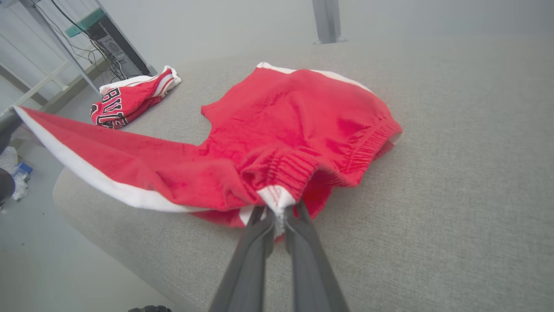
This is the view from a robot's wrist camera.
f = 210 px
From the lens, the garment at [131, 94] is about 432 millimeters away.
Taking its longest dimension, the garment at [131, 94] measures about 177 millimeters.
